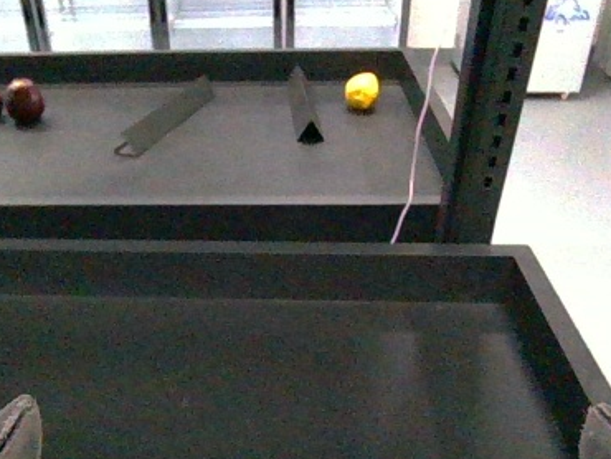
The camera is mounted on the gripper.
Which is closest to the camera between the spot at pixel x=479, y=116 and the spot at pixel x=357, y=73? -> the spot at pixel x=479, y=116
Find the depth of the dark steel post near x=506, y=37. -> ~699 millimeters
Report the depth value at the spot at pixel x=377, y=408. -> ~667 millimeters
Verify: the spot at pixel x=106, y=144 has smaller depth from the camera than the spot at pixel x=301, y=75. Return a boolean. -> true
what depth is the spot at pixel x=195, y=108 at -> ~1392 millimeters
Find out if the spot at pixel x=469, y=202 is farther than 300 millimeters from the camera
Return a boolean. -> true
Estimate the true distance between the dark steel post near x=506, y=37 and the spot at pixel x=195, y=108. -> ~820 millimeters
